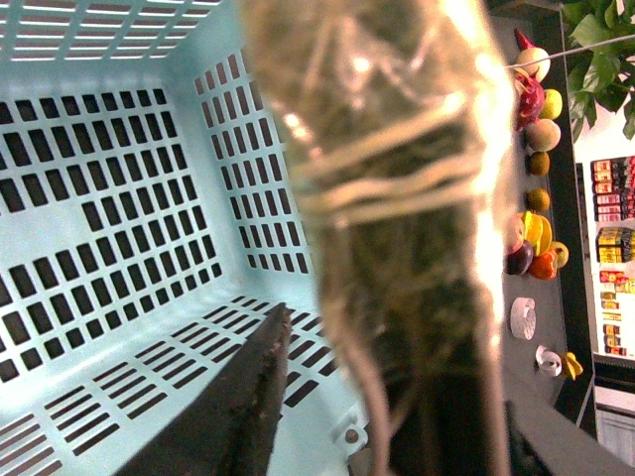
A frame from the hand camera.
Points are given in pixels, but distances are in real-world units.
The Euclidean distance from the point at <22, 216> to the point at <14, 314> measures seven centimetres.
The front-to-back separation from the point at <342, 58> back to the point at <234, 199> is twenty-nine centimetres.
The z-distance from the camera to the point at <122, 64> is thirty centimetres.
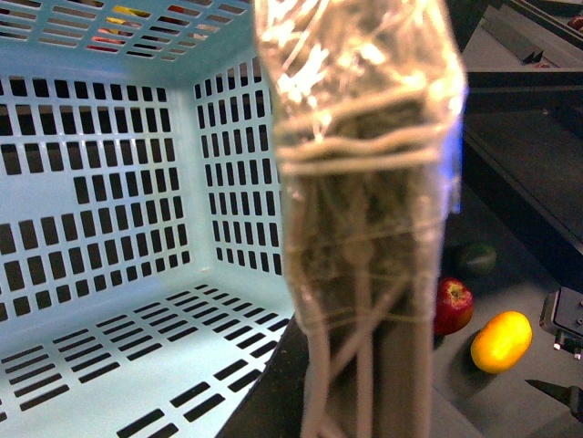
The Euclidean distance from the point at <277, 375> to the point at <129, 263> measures thirty centimetres.
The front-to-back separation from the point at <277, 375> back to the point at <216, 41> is nineteen centimetres.
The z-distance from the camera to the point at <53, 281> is thirty centimetres.
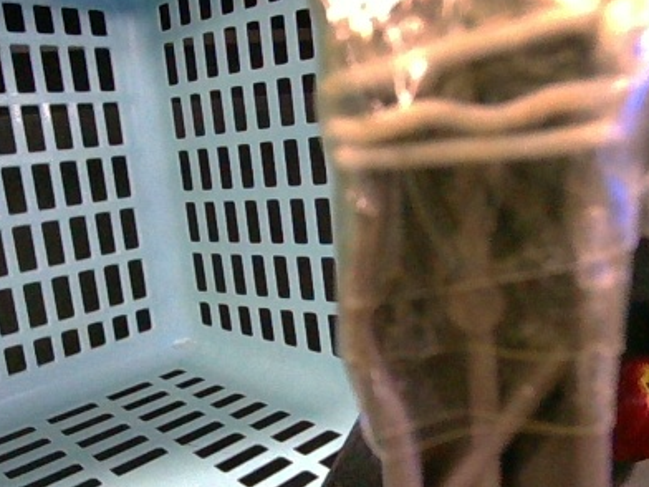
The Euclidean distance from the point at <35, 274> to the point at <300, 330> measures thirteen centimetres.
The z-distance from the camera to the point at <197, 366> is thirty-four centimetres.
